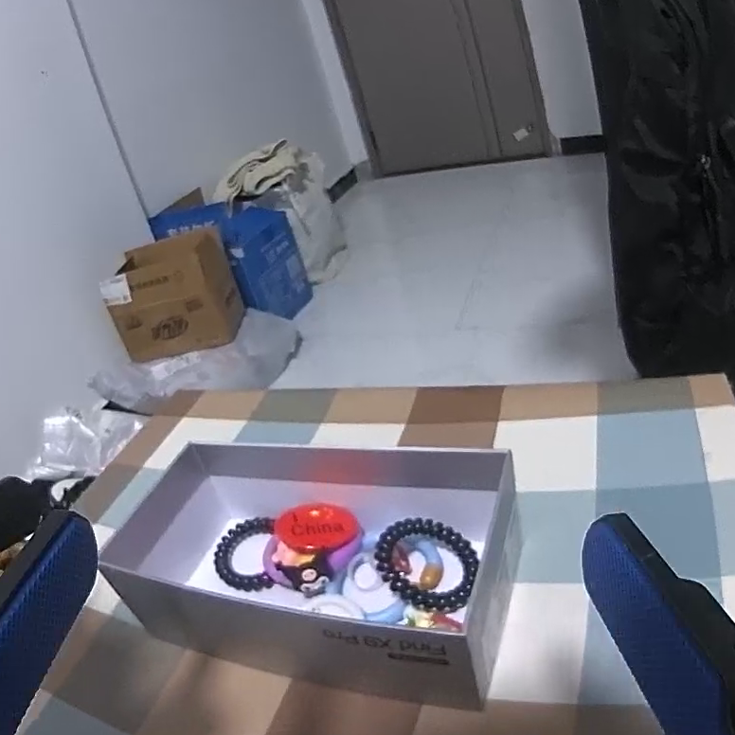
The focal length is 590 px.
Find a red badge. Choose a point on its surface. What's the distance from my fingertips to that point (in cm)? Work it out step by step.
Where the fingertips would meet: at (347, 507), depth ≈ 12.9 cm
Red badge: at (313, 528), depth ≈ 28.0 cm
Ahead = object depth - fingertip depth = 28.0 - 12.9 = 15.1 cm
Right of the fingertips ≈ -1.5 cm
Down from the fingertips ≈ 5.3 cm
Distance = √(ahead² + right² + down²) = √(15.1² + (-1.5)² + 5.3²) = 16.1 cm
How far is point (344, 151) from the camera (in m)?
2.59
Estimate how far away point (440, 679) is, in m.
0.19
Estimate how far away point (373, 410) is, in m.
0.41
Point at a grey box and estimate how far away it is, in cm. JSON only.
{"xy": [155, 563], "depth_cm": 28.6}
